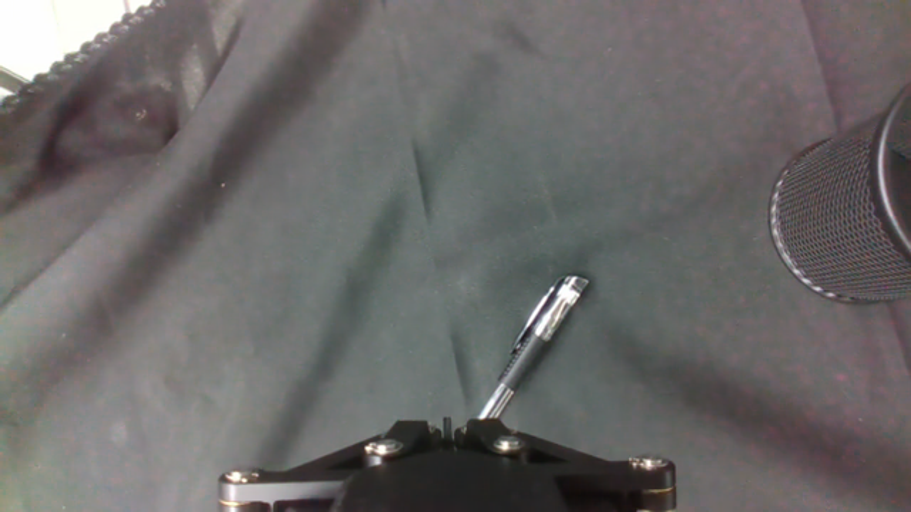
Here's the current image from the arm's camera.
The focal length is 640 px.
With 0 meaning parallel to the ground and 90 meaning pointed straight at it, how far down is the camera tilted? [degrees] about 83 degrees
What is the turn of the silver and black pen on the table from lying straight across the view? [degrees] about 56 degrees
